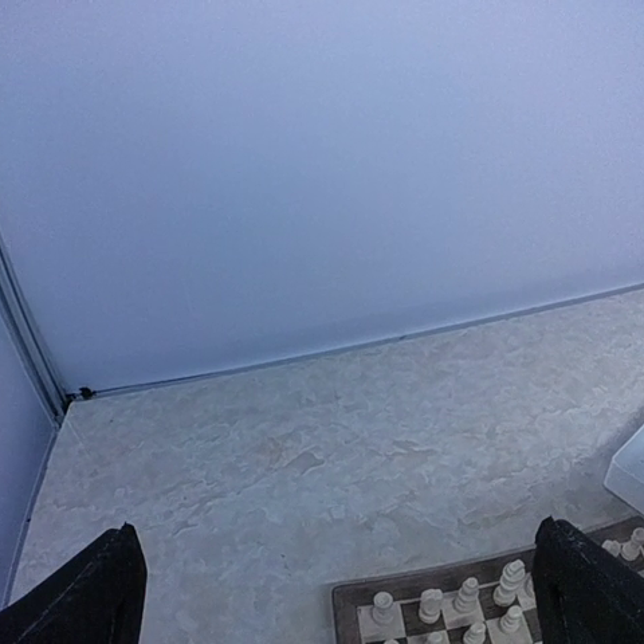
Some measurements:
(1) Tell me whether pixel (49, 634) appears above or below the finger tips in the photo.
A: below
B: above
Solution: A
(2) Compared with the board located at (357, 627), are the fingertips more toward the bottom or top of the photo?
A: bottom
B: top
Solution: B
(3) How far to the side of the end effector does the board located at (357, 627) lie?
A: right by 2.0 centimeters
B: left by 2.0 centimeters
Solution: A
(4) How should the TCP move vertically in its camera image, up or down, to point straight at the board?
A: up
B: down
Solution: B
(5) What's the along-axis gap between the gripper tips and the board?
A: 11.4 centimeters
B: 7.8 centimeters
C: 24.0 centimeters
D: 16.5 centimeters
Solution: A
